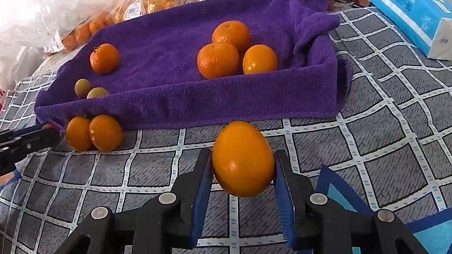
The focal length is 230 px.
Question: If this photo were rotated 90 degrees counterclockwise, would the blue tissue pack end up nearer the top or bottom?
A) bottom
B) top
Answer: B) top

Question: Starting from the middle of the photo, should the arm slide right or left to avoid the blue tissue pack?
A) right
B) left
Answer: B) left

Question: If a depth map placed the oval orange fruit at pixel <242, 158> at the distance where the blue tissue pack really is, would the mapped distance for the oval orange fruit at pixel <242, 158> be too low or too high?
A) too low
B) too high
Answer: B) too high

